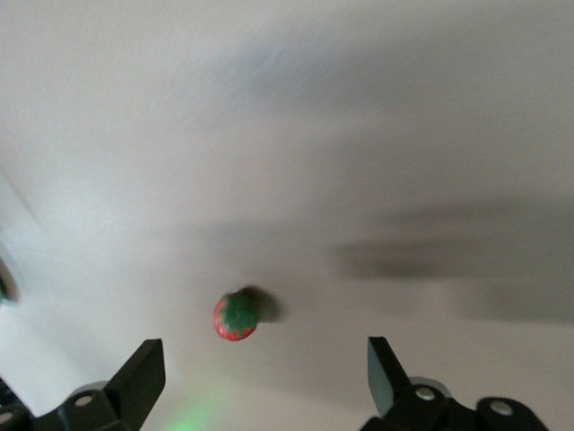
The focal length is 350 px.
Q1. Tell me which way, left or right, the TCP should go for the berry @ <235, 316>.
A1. Compared with the jaws, the berry @ <235, 316> is off to the left.

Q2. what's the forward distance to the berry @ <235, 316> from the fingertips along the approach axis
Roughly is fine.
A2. Counting only the direction the gripper points, the berry @ <235, 316> is ahead of the jaw tips by 0.06 m.

